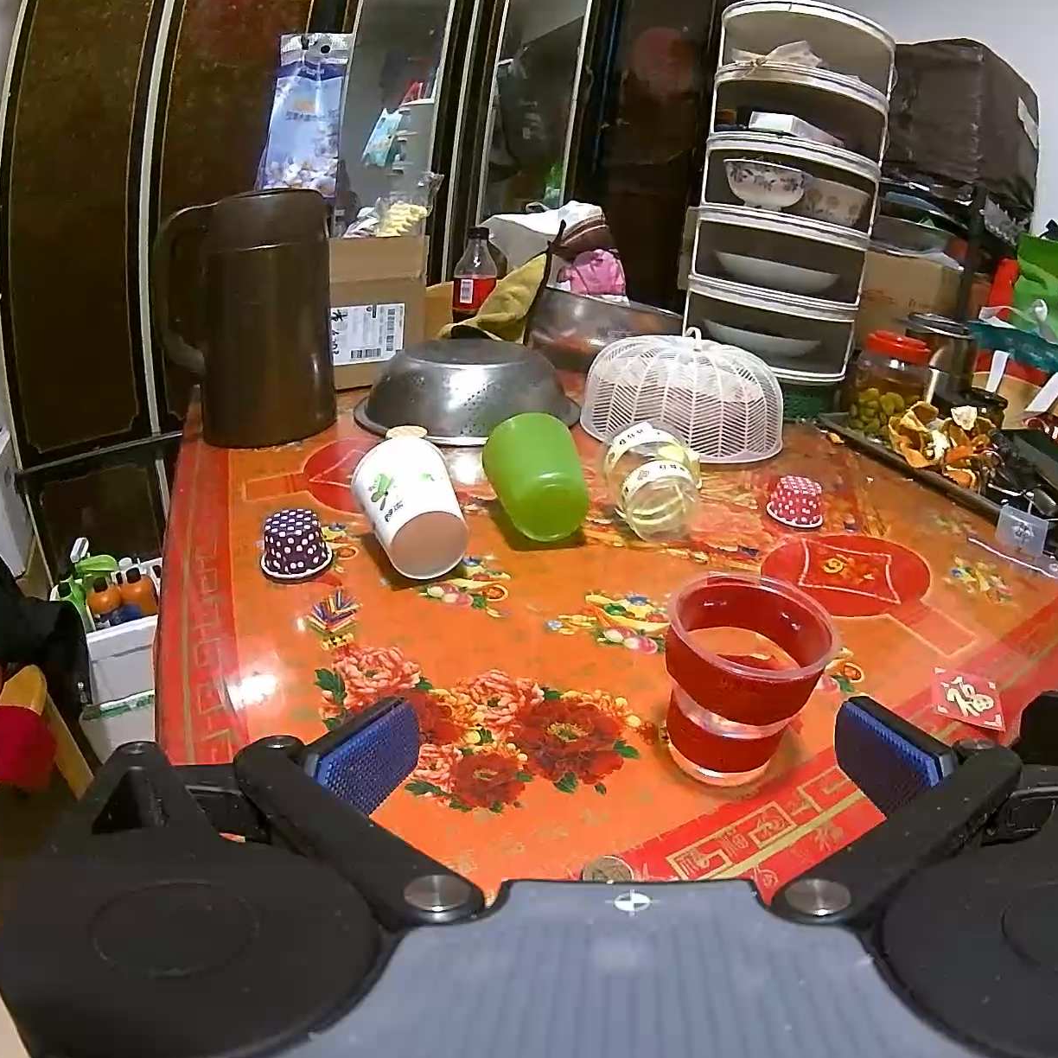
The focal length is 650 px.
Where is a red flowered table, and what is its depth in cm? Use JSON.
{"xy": [538, 634], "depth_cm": 36.4}
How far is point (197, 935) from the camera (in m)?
0.043
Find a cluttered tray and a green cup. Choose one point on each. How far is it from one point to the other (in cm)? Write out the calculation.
Cluttered tray: pixel (971, 453), depth ≈ 63.8 cm
Green cup: pixel (537, 476), depth ≈ 42.5 cm
Offset in the image plane ≈ 44.9 cm
Depth offset = 63.8 − 42.5 = 21.3 cm
Distance = √(offset in the image plane² + depth offset²) = √(44.9² + 21.3²) = 49.7 cm
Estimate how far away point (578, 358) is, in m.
0.875
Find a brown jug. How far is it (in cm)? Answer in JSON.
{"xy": [251, 317], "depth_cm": 51.0}
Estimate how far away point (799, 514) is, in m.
0.519
